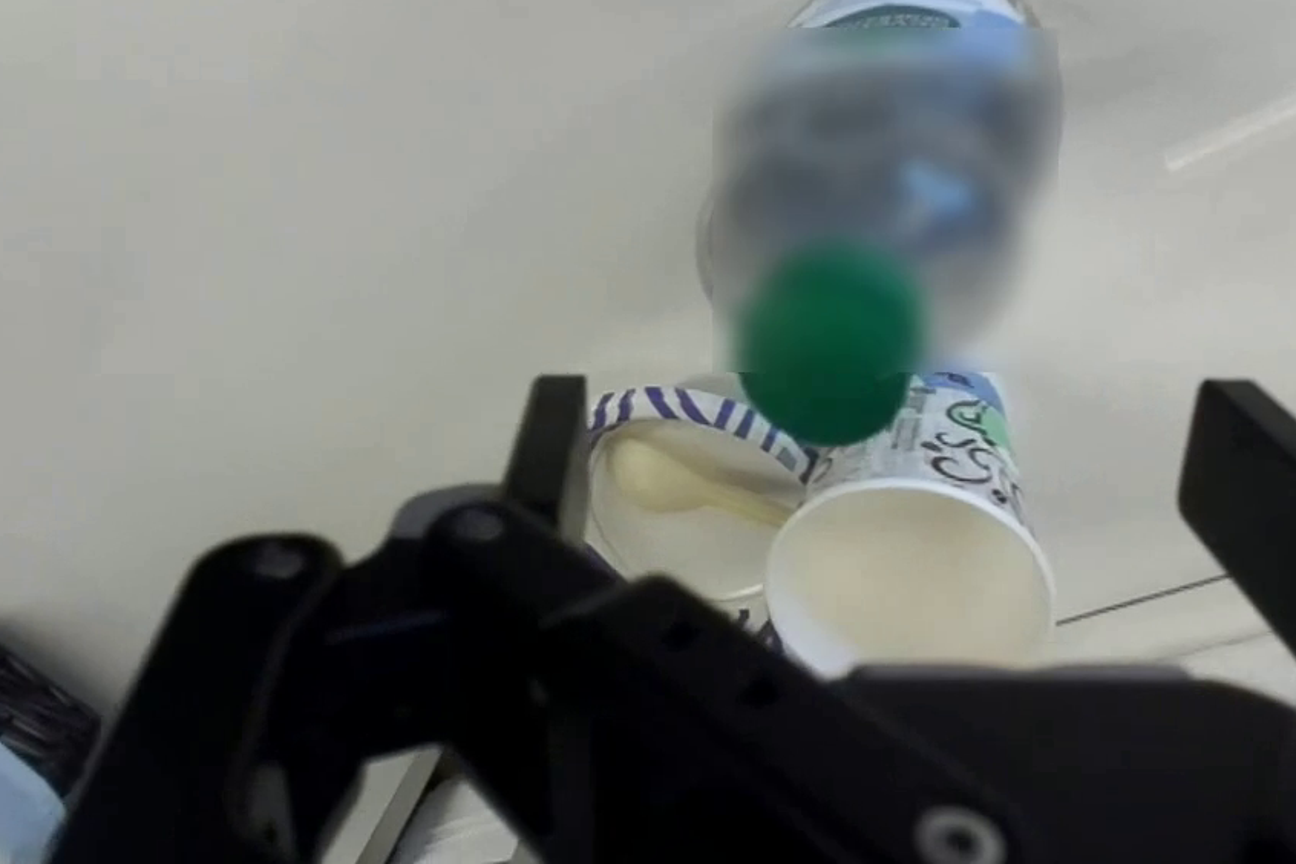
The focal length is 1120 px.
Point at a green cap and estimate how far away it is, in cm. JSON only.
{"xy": [831, 322], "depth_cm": 17.2}
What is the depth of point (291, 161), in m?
0.448
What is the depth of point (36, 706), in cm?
63.5
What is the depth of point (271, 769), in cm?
8.4
